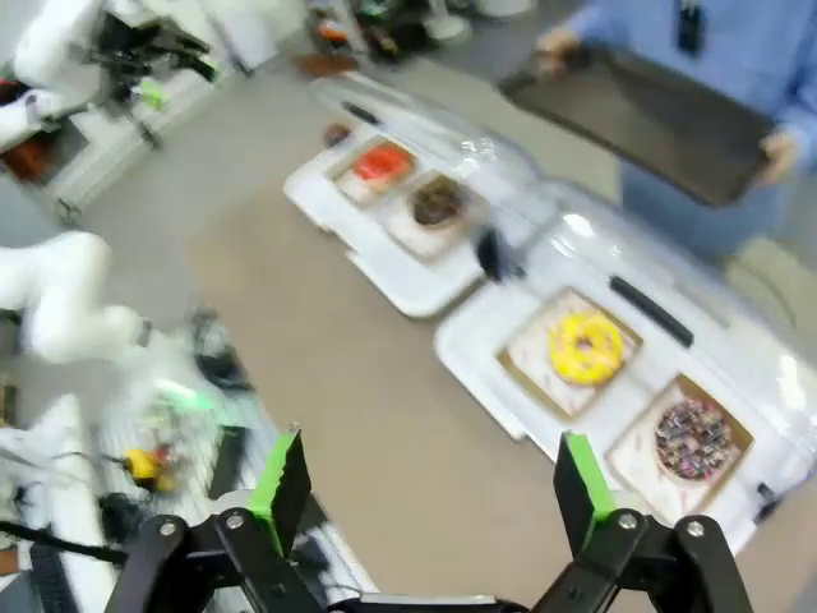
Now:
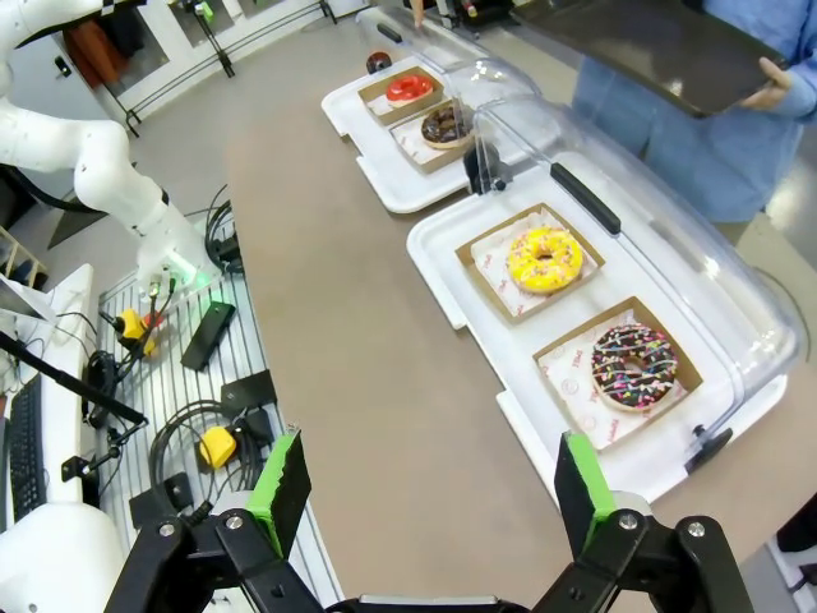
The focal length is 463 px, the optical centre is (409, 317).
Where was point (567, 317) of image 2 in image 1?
[618, 402]
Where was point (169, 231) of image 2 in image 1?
[155, 358]
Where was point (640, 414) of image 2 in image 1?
[704, 483]
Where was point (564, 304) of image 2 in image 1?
[615, 391]
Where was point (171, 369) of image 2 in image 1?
[193, 502]
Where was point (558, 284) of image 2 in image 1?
[607, 374]
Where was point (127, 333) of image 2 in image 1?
[139, 473]
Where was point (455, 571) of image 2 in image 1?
out of view
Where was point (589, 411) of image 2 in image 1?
[658, 491]
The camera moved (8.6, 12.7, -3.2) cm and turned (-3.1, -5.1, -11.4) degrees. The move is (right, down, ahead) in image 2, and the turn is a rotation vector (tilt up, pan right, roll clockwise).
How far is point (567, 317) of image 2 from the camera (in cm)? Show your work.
Match in image 1: (618, 402)
Lens distortion: too large to triangulate
Depth by eye: about 52.5 cm
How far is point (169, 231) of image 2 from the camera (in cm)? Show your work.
Match in image 1: (155, 358)
Lens distortion: too large to triangulate
Depth by eye: about 88.1 cm
